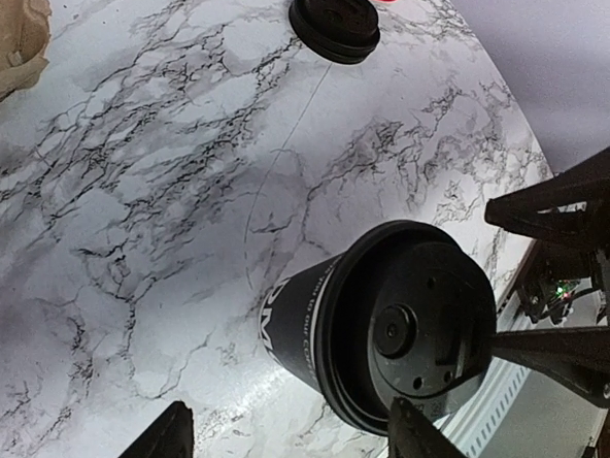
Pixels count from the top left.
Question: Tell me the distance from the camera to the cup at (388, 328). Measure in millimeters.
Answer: About 113mm

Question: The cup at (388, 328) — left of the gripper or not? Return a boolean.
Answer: False

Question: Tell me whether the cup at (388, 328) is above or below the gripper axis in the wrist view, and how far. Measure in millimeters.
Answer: Up 12mm

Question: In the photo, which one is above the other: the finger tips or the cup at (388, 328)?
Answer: The cup at (388, 328)

